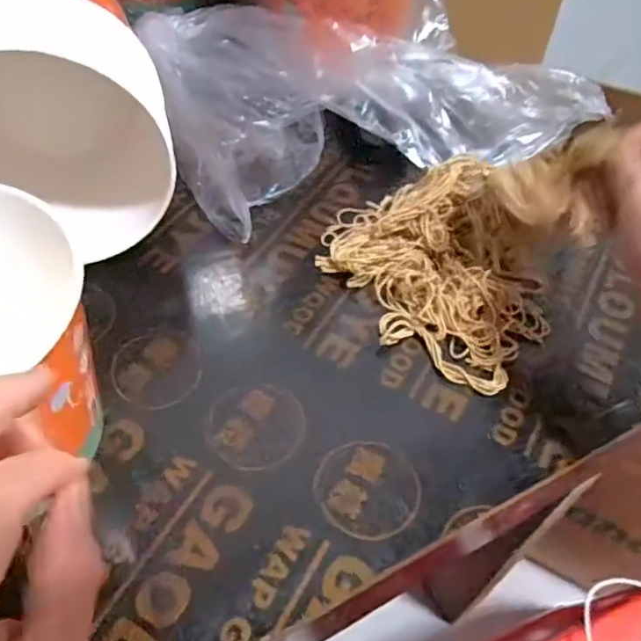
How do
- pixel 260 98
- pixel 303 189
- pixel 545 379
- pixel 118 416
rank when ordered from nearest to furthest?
pixel 118 416, pixel 545 379, pixel 303 189, pixel 260 98

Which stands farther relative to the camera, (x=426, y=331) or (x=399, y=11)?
(x=399, y=11)

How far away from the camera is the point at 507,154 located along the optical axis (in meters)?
0.564

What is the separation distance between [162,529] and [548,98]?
1.580 feet

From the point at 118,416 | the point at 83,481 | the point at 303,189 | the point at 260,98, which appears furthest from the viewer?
the point at 260,98

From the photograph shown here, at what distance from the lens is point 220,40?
2.083 ft

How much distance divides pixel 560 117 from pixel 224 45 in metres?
0.350

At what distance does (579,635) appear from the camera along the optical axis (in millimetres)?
631

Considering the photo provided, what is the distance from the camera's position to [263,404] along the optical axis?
1.289ft

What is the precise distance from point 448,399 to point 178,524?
0.628 feet

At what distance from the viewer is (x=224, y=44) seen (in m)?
0.630

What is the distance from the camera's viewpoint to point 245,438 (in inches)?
14.68

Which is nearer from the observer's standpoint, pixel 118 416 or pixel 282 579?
pixel 282 579

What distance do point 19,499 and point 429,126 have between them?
0.474 metres

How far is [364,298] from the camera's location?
0.479 metres

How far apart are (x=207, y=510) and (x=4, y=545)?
198mm

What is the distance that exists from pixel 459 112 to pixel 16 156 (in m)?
0.384

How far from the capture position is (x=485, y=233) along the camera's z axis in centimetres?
45.9

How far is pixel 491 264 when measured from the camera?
46.2 centimetres

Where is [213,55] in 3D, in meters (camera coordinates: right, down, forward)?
(-0.111, -0.274, 0.613)

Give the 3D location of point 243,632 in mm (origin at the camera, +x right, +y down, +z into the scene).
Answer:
(-41, 164, 315)

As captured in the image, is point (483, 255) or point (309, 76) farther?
point (309, 76)

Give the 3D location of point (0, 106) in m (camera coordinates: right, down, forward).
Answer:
(-0.234, -0.156, 0.433)
